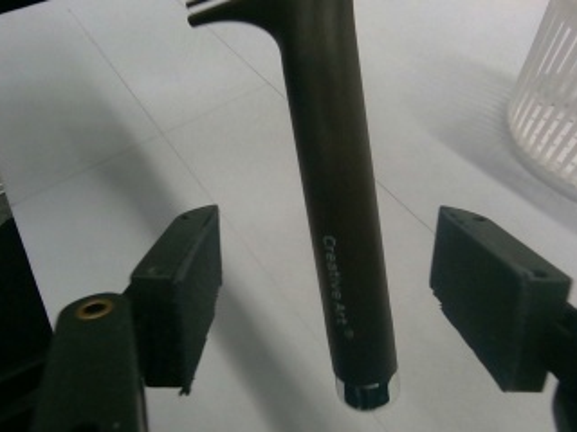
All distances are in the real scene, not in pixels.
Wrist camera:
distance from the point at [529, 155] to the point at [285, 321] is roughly 0.189 m
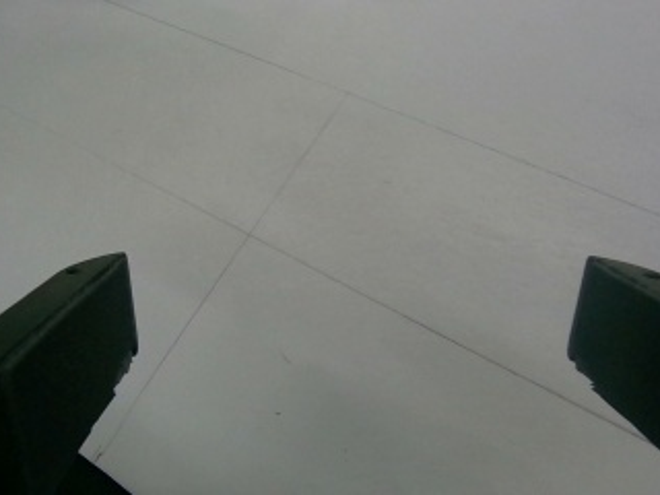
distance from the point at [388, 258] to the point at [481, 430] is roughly 0.075 m
